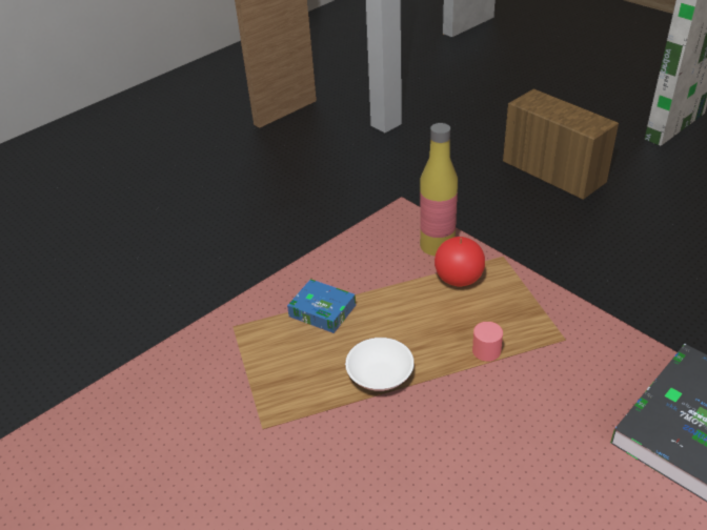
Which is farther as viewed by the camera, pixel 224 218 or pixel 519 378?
pixel 224 218

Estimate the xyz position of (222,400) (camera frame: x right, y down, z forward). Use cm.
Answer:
(-18.4, 19.0, 107.3)

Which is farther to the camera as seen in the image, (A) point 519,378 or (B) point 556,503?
(A) point 519,378

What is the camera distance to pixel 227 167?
9.586 feet

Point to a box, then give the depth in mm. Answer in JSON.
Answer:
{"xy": [322, 305], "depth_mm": 1169}

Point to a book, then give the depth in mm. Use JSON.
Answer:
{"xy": [695, 421], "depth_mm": 964}

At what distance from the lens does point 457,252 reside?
1178mm

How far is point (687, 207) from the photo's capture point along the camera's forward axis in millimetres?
2592

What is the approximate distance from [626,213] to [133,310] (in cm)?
165.8

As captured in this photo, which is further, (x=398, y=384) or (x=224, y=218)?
(x=224, y=218)

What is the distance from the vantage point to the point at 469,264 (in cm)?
117.5

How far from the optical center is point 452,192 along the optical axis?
1210mm

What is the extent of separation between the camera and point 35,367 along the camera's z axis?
2184 mm

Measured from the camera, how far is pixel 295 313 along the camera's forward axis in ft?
3.864

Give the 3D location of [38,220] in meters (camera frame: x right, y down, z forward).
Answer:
(-1.112, -0.158, 2.722)

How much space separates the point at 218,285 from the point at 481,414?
151.2 centimetres

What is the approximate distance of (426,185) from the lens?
1203 mm

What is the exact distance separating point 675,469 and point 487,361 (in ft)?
0.952

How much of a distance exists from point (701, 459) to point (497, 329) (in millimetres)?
313

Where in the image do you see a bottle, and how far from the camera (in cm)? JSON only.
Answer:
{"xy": [438, 192], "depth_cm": 120.1}

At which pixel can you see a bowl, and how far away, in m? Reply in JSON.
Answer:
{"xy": [379, 364], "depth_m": 1.101}
